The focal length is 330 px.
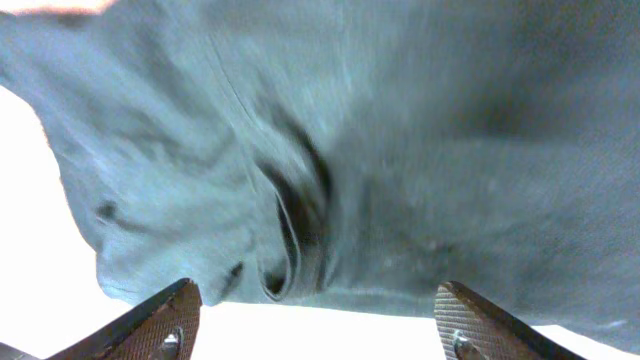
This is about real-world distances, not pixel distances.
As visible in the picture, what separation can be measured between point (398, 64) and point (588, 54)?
68 millimetres

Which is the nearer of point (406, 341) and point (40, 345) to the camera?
point (406, 341)

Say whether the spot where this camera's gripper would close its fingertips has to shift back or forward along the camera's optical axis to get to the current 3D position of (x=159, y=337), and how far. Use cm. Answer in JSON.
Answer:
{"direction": "back", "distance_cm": 2.2}

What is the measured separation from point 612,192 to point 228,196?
0.190m

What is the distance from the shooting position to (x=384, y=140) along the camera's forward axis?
16.0 centimetres

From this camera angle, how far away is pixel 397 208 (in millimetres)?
172

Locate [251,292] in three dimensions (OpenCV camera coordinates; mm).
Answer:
(-48, 84, 238)

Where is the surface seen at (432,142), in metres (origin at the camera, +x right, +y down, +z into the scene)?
(0.054, -0.017, 0.151)

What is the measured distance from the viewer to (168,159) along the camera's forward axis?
0.664ft

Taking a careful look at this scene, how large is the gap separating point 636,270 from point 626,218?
0.080 feet

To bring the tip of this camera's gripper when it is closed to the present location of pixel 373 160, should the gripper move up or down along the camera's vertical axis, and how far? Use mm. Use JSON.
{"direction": "up", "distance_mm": 44}

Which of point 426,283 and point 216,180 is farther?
point 216,180

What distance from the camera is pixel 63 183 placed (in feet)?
1.014

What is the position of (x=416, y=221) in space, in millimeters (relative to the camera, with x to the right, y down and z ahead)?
(50, 21, 163)

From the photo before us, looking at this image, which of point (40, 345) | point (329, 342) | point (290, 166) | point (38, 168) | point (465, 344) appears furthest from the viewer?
point (40, 345)

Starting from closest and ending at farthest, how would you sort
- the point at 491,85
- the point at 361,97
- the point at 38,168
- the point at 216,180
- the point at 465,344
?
the point at 465,344 → the point at 491,85 → the point at 361,97 → the point at 216,180 → the point at 38,168

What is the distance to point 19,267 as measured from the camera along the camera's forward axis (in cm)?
44.0

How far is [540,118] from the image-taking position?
13.1 cm

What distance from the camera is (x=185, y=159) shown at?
0.655ft

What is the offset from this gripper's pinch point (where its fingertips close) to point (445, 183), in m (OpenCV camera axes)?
(0.062, -0.033, 0.060)

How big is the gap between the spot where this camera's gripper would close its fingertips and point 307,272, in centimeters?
10.5

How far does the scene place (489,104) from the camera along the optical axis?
0.136 m

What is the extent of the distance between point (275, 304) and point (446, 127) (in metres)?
0.187

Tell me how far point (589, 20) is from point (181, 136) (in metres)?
0.197

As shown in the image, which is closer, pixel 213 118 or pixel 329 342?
pixel 213 118

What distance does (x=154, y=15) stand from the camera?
0.584 ft

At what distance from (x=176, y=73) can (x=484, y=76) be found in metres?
0.157
